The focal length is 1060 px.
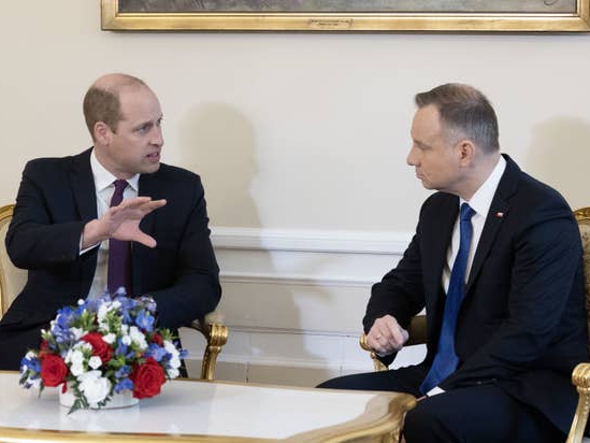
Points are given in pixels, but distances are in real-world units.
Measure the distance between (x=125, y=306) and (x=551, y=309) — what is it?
124 centimetres

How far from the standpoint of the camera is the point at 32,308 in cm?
380

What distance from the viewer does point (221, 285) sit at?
4449 millimetres

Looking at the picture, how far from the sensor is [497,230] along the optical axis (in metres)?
3.23

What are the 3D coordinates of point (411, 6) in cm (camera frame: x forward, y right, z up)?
(414, 45, 83)

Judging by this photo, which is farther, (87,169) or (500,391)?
(87,169)

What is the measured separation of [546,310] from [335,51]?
161cm

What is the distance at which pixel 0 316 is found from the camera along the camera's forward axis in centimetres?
392

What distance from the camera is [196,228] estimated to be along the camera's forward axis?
3.92 m

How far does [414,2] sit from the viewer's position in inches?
163

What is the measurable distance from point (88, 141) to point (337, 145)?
41.8 inches

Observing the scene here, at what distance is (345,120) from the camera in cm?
430

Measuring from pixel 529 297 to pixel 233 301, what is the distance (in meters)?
1.65

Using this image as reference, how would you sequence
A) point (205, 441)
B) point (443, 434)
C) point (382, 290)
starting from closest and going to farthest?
point (205, 441) < point (443, 434) < point (382, 290)

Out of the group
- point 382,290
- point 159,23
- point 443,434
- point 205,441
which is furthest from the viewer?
point 159,23

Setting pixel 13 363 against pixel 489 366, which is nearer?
pixel 489 366

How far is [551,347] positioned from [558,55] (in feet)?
4.60

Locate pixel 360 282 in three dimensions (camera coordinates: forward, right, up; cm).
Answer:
(433, 27, -25)

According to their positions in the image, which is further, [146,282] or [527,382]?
[146,282]

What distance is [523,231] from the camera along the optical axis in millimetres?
3156

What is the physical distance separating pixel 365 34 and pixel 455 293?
135cm

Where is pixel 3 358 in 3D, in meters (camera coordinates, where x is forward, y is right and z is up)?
(3.72, -1.02, -0.48)

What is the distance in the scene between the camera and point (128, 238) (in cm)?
344
